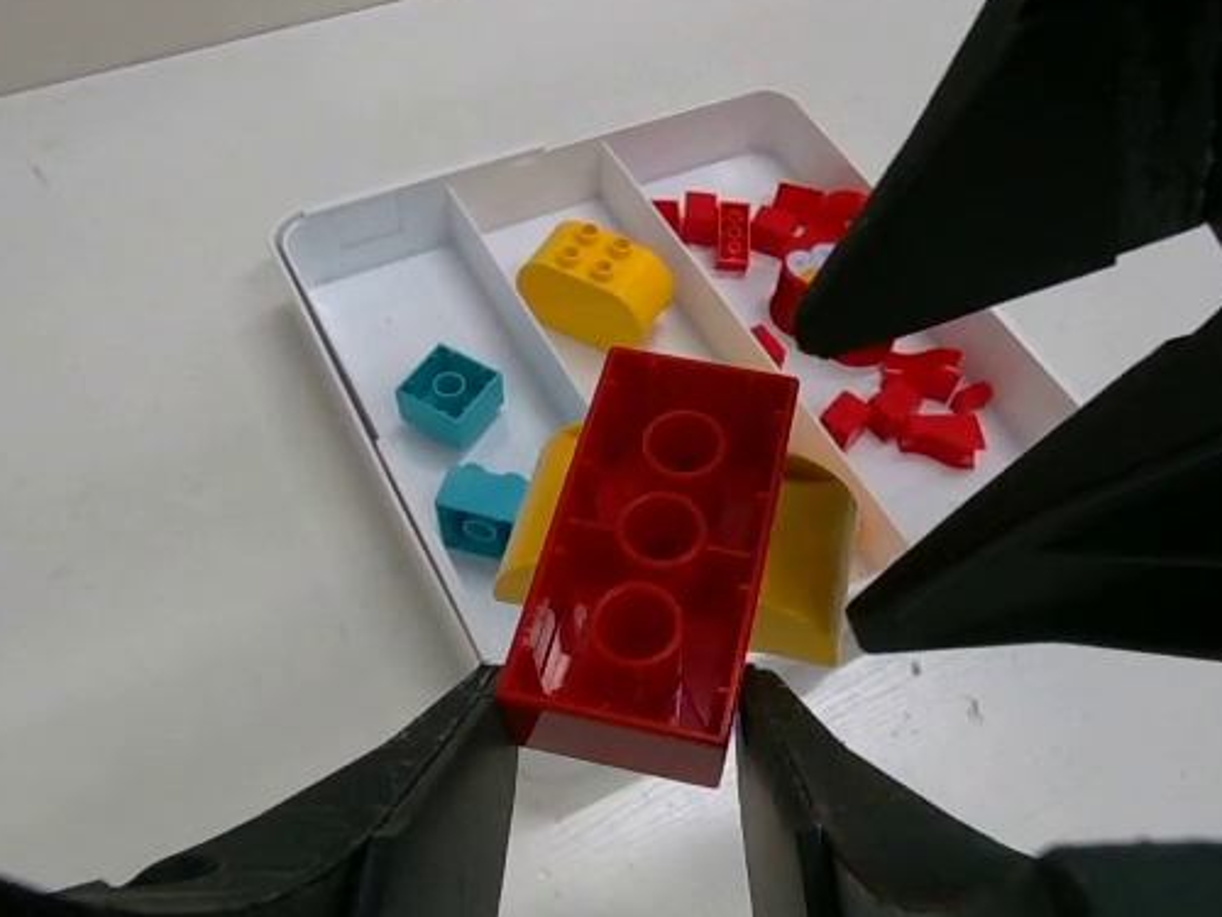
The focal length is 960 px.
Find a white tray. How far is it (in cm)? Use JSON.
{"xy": [399, 270], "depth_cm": 44.7}
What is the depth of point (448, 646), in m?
0.365
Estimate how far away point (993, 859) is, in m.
0.073
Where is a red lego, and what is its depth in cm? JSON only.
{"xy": [621, 668], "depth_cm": 12.8}
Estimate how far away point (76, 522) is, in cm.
37.7
